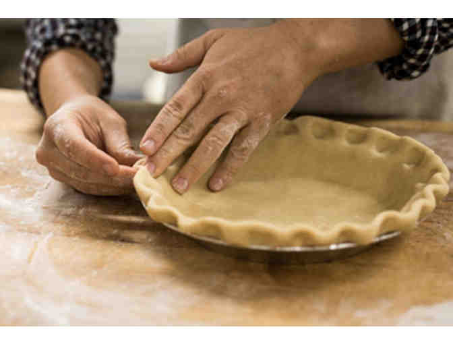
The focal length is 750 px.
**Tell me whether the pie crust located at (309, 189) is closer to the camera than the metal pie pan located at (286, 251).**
no

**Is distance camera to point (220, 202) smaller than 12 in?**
no

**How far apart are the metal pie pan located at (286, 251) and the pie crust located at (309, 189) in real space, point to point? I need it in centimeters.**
around 13.0 cm

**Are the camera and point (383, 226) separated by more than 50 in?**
no

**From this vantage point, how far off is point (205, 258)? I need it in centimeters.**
around 59.2 cm

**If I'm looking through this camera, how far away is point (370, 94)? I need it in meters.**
around 0.858 m

